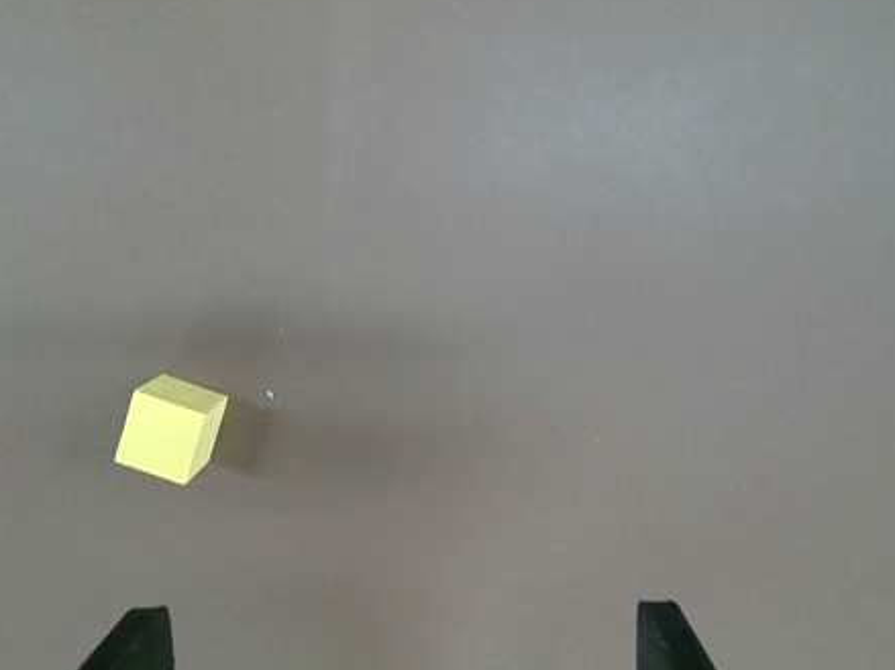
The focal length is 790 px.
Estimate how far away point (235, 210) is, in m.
0.649
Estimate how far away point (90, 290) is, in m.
0.663
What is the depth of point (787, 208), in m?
0.634
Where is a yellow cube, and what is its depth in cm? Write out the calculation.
Location: (174, 418)
Edges: (155, 476), (187, 381)
Apparent span = √((187 - 155)² + (476 - 381)²) = 100 px
Physical span ≈ 8.2 cm
Distance = focal length · physical span / apparent span = 790 · 8.2 / 100 = 64.8 cm
